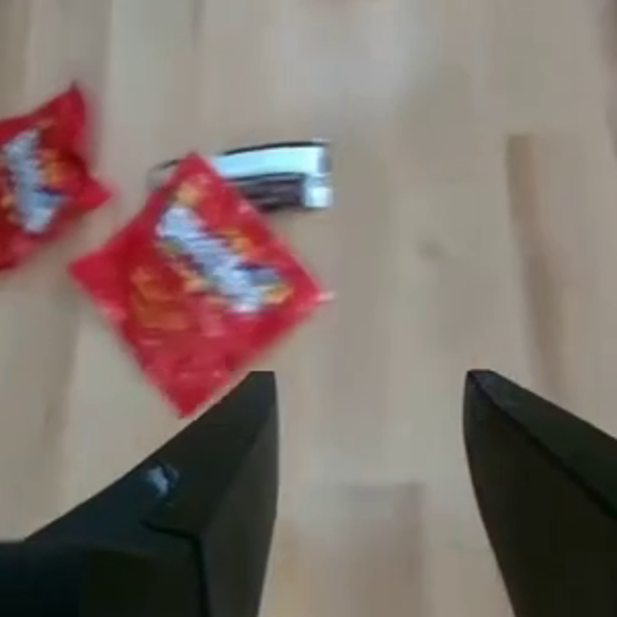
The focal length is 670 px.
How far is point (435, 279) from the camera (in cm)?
25.6
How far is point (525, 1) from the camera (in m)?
0.292
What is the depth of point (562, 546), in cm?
7.6
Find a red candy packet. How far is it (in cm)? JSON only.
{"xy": [197, 283], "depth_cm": 26.1}
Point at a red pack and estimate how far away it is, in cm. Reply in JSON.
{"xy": [33, 187], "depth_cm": 27.7}
